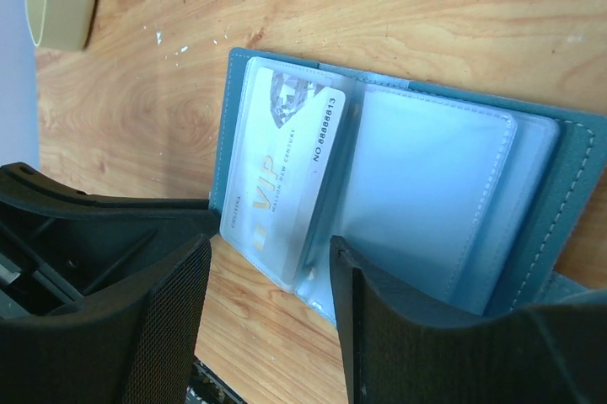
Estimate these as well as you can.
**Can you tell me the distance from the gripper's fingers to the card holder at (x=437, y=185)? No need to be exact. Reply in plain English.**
Something like 0.07 metres.

